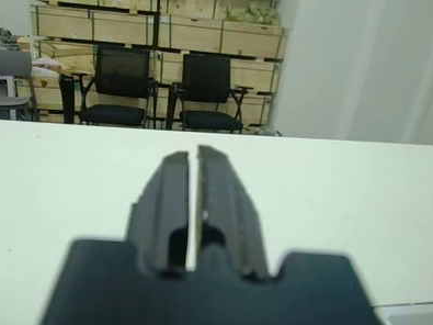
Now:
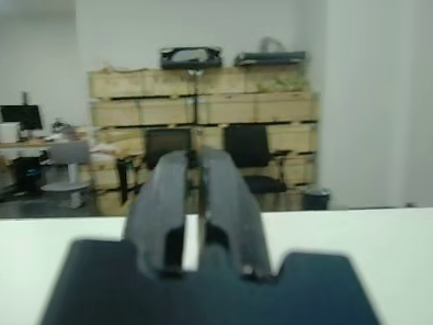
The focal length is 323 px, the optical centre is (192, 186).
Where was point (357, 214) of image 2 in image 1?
[314, 145]
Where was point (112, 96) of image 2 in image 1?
[60, 0]
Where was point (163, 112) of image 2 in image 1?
[119, 28]
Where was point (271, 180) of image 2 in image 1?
[227, 117]
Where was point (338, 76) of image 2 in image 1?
[309, 13]
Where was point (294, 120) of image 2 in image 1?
[259, 56]
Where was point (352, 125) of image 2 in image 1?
[315, 69]
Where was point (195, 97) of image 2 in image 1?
[157, 15]
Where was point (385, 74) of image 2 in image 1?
[355, 17]
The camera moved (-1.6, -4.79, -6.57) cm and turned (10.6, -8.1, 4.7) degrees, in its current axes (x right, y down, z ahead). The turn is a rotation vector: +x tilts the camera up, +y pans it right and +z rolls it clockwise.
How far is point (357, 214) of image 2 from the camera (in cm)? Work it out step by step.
Match in image 1: (314, 145)
Lens distortion: small
With the camera's turn undone = (314, 145) rotated by (-10.6, 8.1, -4.7) degrees = (366, 192)
Parallax in y = 192 - 214 = -22 px
Pixels from centre = 192 - 186 = 6 px
Depth = (focal length · move down - pixels from centre · move ahead) / parallax = (323 · (-4.79) - 6 · (-6.57)) / (-22) = (-1547.17 - (-39.42)) / (-22) = -1507.75 / (-22) = 68.5 cm
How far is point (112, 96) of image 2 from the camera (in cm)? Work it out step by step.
Match in image 1: (60, 0)
Lens distortion: small
With the camera's turn undone = (60, 0) rotated by (-10.6, 8.1, -4.7) degrees = (108, 87)
Parallax in y = 87 - 96 = -9 px, too small to triangulate
Depth ≈ 239.7 cm
